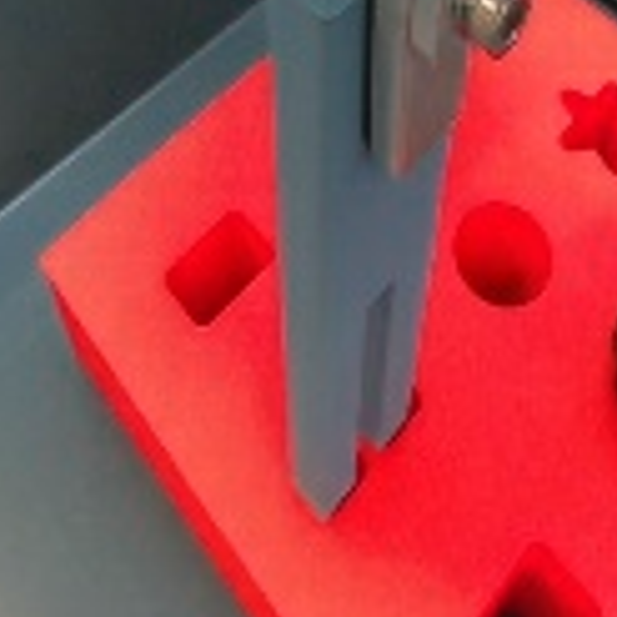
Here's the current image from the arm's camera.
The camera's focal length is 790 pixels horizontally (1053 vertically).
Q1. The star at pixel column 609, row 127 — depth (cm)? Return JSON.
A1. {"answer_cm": 31.7}

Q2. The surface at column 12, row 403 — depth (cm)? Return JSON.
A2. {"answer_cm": 31.7}

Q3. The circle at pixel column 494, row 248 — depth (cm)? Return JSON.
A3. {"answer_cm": 30.4}

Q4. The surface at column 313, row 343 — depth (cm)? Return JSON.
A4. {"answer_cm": 18.2}

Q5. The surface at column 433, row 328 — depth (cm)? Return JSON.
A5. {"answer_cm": 26.7}

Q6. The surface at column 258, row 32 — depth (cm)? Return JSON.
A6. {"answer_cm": 40.2}

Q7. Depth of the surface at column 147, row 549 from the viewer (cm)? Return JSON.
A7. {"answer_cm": 29.1}

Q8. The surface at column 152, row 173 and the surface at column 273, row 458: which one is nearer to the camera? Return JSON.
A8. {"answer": "surface at column 273, row 458"}

